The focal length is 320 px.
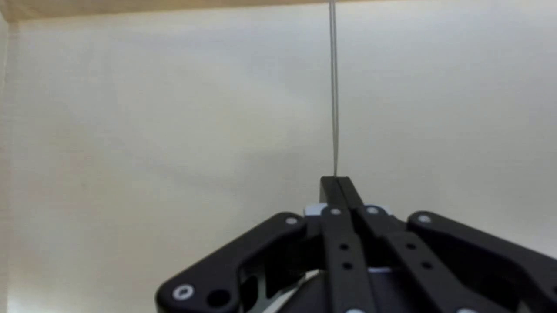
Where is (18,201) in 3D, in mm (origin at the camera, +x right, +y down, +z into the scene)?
(-166, 28, 203)

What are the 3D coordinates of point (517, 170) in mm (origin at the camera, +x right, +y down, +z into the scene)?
(156, 8, 211)

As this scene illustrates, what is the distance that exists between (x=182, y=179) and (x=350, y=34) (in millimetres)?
151

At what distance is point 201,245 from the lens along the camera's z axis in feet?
0.66

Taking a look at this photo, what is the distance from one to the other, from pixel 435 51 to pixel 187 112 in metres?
0.18

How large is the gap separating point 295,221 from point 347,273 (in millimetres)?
37

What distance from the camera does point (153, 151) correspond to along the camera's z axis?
20.8cm

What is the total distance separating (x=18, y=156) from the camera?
208 mm

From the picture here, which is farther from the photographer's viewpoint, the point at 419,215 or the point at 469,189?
the point at 469,189

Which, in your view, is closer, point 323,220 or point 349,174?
point 323,220

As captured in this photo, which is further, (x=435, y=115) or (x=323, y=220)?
(x=435, y=115)

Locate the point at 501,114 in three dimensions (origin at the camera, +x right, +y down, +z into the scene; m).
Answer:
(0.150, -0.029, 0.217)

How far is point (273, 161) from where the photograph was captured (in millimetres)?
208

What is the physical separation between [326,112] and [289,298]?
0.15 meters

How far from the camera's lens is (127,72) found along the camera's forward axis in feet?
0.71

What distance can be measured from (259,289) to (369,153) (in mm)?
133

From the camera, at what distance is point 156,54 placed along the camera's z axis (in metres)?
0.22

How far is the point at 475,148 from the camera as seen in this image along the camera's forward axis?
0.21 m

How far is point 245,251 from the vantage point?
0.335 feet

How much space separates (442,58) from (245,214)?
17.2 cm

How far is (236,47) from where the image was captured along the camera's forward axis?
22.0 cm
